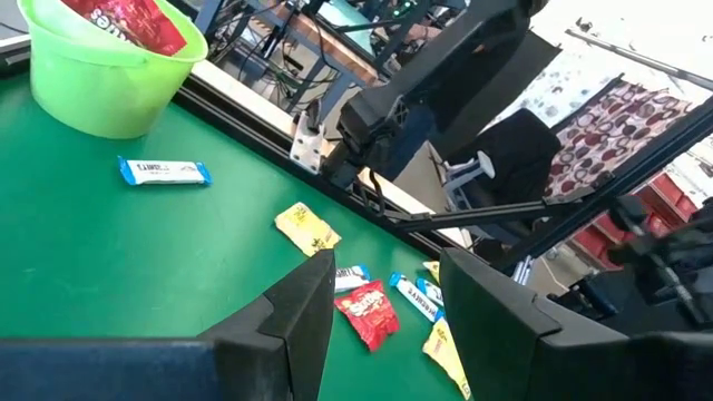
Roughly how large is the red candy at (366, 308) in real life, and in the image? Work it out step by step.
Actual size: about 6.6 cm
Endpoints: (356, 289), (383, 341)
Size in the image = sqrt((383 - 356)^2 + (341 - 289)^2) = 59 px
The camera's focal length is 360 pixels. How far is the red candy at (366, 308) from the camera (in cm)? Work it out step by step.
Distance = focal length * actual size / size in the image = 360 * 6.6 / 59 = 40.3 cm
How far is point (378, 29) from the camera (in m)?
1.69
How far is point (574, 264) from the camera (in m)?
3.93
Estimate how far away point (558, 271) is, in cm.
361.1
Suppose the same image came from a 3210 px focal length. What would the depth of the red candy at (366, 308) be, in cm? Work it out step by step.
Distance = focal length * actual size / size in the image = 3210 * 6.6 / 59 = 359.1 cm
